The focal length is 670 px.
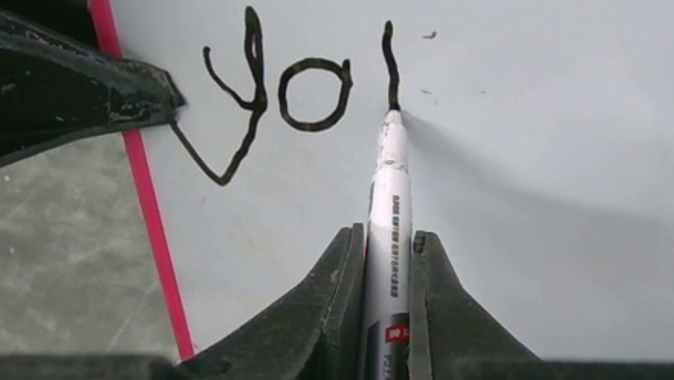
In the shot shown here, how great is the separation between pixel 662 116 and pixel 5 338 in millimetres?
381

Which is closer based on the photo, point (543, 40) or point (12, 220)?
point (543, 40)

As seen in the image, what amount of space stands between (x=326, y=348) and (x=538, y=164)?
4.56 inches

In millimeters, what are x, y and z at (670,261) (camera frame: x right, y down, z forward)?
(98, 21, 186)

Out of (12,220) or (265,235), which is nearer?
(265,235)

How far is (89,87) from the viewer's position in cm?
19.2

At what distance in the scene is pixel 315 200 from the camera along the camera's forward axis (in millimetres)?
212

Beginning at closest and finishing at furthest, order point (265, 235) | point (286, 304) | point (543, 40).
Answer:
point (286, 304) → point (543, 40) → point (265, 235)

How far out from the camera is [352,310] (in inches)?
4.14

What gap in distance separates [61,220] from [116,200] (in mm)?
36

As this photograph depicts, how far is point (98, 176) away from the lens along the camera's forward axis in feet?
1.344

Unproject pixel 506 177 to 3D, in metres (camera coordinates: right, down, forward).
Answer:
(0.049, -0.004, 0.187)

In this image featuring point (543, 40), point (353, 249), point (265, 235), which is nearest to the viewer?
point (353, 249)

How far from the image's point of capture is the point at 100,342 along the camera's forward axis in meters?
0.393

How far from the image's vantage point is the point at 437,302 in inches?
3.84

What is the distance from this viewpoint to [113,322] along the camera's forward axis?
0.393 m

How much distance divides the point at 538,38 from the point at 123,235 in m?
0.299

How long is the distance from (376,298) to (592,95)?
0.298 feet

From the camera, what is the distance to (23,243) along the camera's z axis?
415mm

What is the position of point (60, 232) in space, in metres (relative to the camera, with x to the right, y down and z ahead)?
(-0.160, 0.024, 0.410)

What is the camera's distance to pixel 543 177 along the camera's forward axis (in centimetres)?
18.4

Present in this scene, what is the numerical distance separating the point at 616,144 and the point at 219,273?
0.139 m

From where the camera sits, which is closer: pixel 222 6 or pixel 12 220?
pixel 222 6
